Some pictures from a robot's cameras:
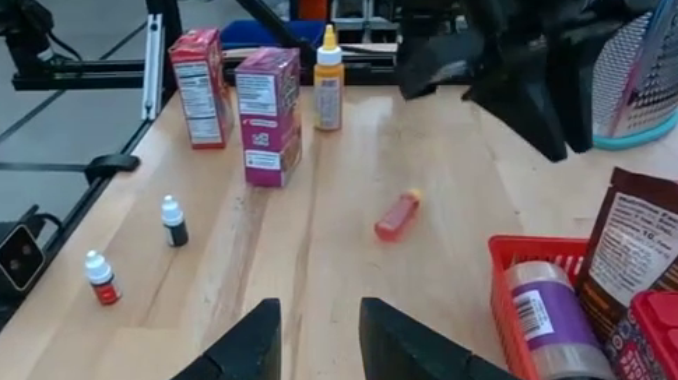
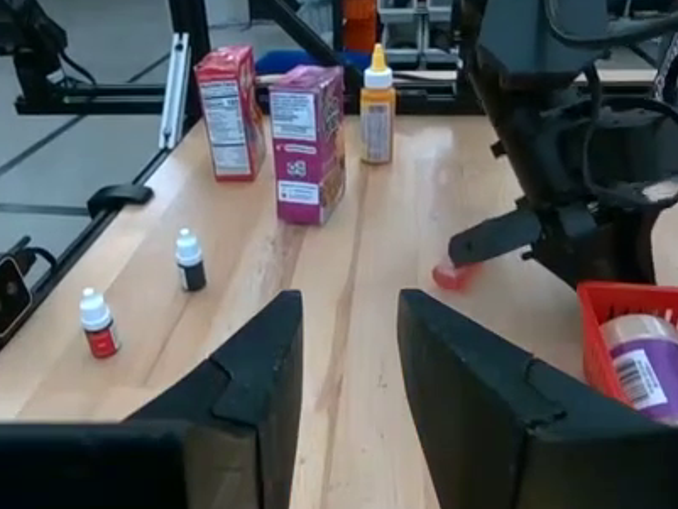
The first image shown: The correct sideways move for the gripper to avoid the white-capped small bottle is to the right.
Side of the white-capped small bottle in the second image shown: left.
